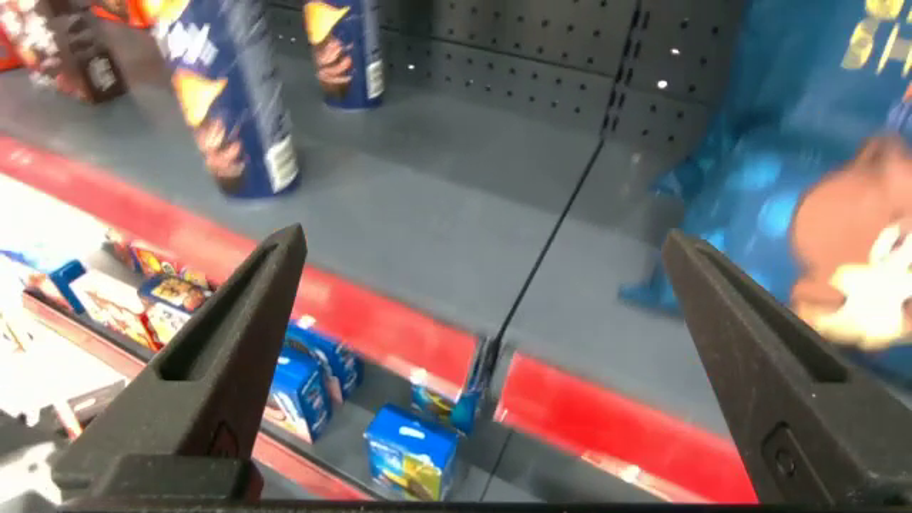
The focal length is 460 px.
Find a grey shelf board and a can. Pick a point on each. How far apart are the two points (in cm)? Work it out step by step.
Grey shelf board: at (619, 344), depth ≈ 28.3 cm
Can: at (210, 34), depth ≈ 27.0 cm
Offset in the image plane ≈ 30.6 cm
Depth offset = 28.3 - 27.0 = 1.3 cm
Distance = sqrt(offset in the image plane^2 + depth offset^2) = sqrt(30.6^2 + 1.3^2) = 30.6 cm
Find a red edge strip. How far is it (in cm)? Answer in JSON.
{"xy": [676, 460], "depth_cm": 25.3}
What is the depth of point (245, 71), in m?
0.295
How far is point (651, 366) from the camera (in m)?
0.271
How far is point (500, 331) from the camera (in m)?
0.288
